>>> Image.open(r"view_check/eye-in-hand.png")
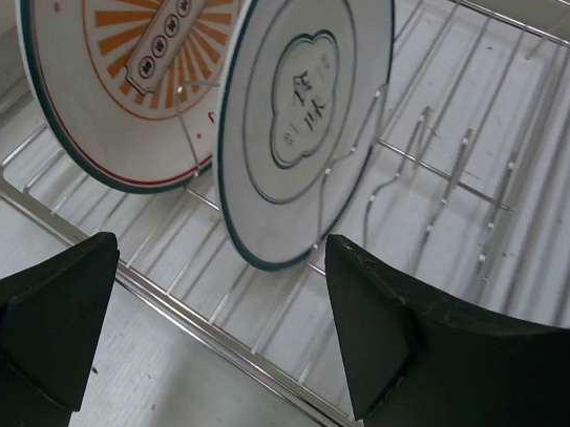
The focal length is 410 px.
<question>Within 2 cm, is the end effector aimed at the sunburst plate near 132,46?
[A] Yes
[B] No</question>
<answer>[B] No</answer>
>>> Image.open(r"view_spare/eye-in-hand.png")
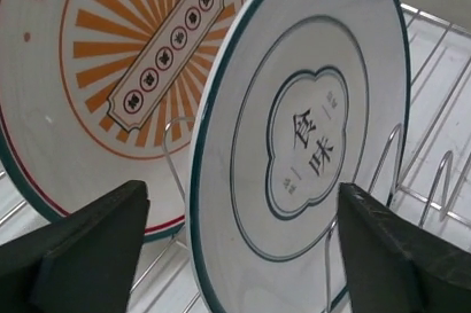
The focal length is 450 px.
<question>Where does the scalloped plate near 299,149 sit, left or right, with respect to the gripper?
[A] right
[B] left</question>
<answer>[A] right</answer>
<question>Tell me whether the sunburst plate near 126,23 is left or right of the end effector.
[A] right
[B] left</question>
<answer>[B] left</answer>
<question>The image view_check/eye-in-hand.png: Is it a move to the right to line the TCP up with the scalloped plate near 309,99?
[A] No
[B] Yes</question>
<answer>[B] Yes</answer>
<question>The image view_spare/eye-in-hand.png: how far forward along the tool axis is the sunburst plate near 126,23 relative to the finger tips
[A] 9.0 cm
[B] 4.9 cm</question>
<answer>[A] 9.0 cm</answer>
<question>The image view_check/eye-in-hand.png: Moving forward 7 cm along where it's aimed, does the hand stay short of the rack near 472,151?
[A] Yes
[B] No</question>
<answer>[A] Yes</answer>
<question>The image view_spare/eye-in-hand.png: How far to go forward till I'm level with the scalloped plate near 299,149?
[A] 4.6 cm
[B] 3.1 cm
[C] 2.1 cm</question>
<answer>[A] 4.6 cm</answer>
